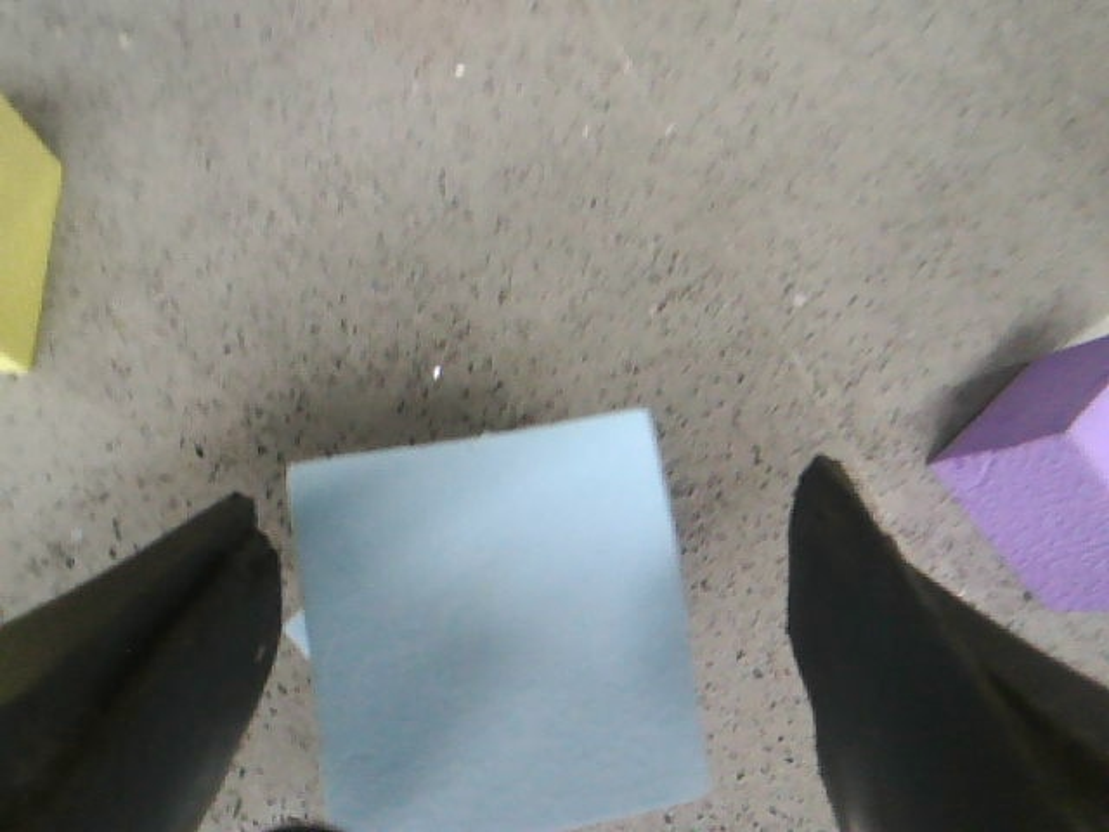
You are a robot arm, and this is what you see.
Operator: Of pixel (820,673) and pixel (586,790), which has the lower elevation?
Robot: Pixel (586,790)
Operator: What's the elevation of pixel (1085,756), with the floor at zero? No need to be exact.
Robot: 19 centimeters
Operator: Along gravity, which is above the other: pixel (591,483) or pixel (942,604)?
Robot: Pixel (942,604)
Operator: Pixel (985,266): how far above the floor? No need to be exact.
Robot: 0 centimeters
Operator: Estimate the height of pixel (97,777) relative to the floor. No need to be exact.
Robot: 17 centimeters
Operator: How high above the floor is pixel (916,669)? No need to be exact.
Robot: 17 centimeters
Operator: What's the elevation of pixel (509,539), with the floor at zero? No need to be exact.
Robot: 12 centimeters
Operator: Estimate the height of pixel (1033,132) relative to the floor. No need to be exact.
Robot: 0 centimeters
